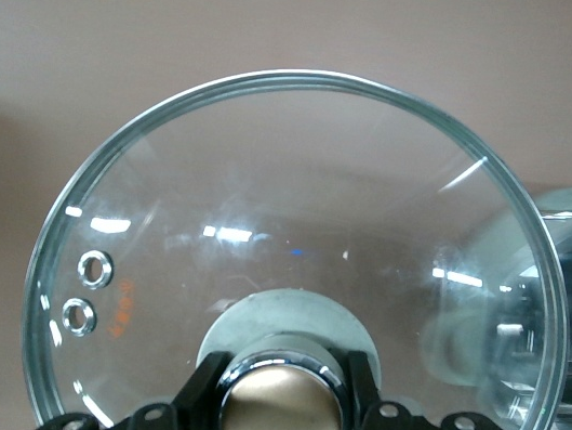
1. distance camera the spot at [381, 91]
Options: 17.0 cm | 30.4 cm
17.0 cm
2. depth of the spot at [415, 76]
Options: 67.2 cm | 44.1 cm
44.1 cm
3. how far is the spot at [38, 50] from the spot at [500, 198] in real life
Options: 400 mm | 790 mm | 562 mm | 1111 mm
562 mm
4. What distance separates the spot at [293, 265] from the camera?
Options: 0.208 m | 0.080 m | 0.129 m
0.208 m
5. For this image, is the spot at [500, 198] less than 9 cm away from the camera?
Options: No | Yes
No
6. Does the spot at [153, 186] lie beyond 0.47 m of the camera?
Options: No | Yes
No
